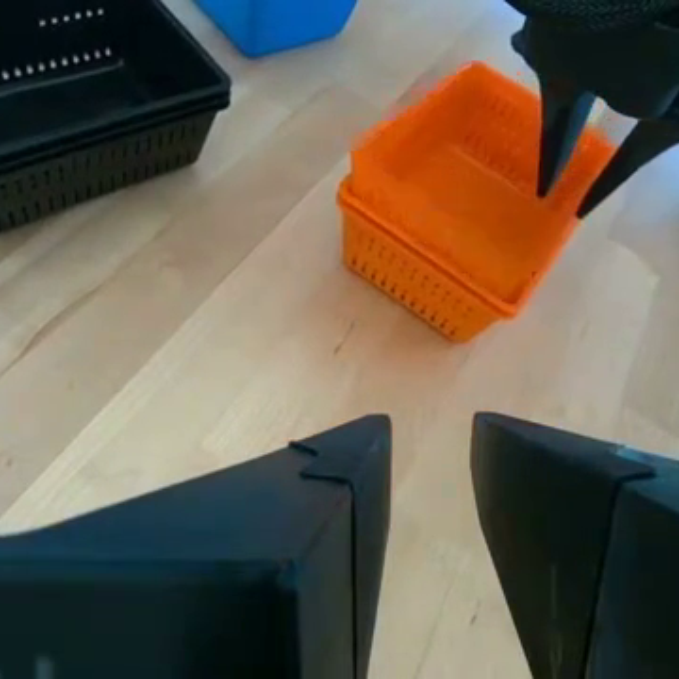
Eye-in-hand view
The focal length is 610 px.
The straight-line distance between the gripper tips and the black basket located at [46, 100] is 0.355 meters.
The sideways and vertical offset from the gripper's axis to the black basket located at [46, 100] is 0.201 meters to the left and 0.069 meters up.
